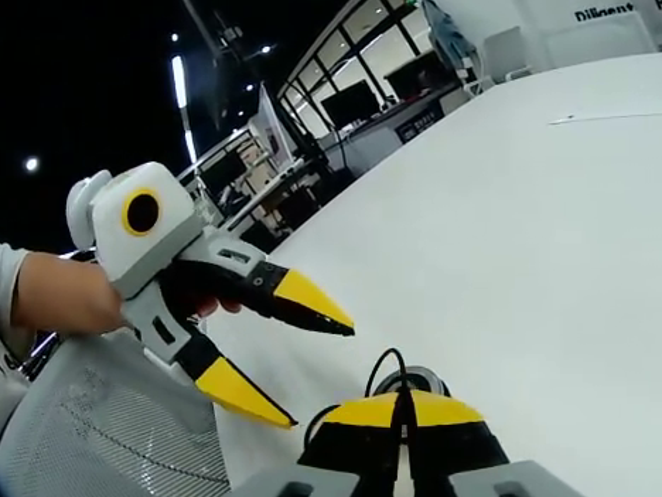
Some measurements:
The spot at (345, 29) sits 342.5 cm from the camera.
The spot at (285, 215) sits 353.0 cm from the camera.
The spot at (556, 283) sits 14.3 cm from the camera.
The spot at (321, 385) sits 21.0 cm from the camera.
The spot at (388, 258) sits 30.7 cm from the camera.
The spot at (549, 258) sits 16.1 cm from the camera.
